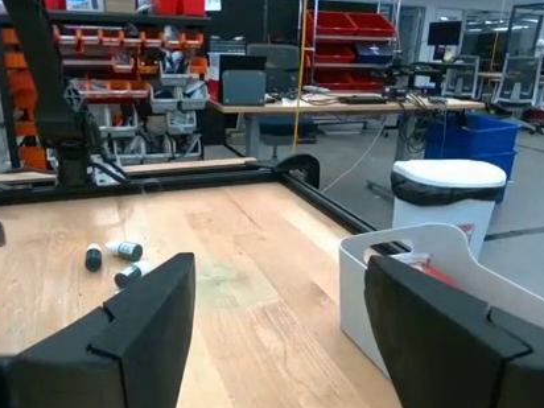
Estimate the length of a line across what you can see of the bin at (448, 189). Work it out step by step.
Physical span ≈ 42.5 cm
Edge pixels: (391, 177), (491, 213)
Span in pixels = sqrt((491 - 391)^2 + (213 - 177)^2) = 106 px
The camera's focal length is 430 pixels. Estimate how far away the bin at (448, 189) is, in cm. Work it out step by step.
Distance = focal length * physical span / span in pixels = 430 * 42.5 / 106 = 172.4 cm
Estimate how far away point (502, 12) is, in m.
4.872
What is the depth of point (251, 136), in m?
2.603
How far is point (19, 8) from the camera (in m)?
0.534
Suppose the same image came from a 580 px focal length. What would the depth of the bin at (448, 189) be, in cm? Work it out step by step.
Distance = focal length * physical span / span in pixels = 580 * 42.5 / 106 = 232.5 cm
